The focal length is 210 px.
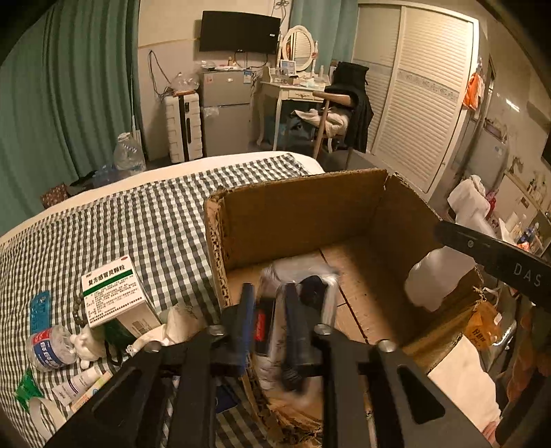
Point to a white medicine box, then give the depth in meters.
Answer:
[112,293], 0.178 meters

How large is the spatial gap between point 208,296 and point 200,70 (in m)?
1.86

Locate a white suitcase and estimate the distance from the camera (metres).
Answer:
(182, 127), 1.383 metres

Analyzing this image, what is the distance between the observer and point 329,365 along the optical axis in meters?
0.06

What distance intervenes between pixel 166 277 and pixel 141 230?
0.386ft

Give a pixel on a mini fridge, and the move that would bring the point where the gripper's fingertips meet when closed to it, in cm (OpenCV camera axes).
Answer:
(226, 110), offset (-32.8, -103.6, 133.5)

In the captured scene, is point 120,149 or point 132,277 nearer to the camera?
point 132,277

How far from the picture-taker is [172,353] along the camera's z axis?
6.7cm

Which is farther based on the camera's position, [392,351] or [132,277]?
[132,277]

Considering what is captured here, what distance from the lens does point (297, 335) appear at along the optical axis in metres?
0.08

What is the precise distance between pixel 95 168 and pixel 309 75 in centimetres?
235.0

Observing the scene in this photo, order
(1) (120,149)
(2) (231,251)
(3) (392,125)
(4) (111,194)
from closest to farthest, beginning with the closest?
(2) (231,251) → (4) (111,194) → (1) (120,149) → (3) (392,125)

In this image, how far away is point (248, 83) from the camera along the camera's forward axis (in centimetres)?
138.9

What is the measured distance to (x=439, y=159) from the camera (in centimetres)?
133.6

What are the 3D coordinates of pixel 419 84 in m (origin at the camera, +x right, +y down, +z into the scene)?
(1.404, -1.386, 1.183)

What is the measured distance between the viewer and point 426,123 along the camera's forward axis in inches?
51.79

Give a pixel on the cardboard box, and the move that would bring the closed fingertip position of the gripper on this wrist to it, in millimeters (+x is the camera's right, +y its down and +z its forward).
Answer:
(299, 214), offset (42, -62, 140)

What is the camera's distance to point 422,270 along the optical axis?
140 mm

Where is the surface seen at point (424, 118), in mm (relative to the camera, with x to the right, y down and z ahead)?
(1438, -1068, 1314)

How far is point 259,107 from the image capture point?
70.61 inches

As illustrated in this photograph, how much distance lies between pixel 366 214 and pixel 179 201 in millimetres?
356

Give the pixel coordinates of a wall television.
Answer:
[239, 31]

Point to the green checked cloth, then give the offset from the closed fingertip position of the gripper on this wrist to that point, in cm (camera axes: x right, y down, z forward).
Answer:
(137, 227), offset (-24.7, -5.1, 22.1)
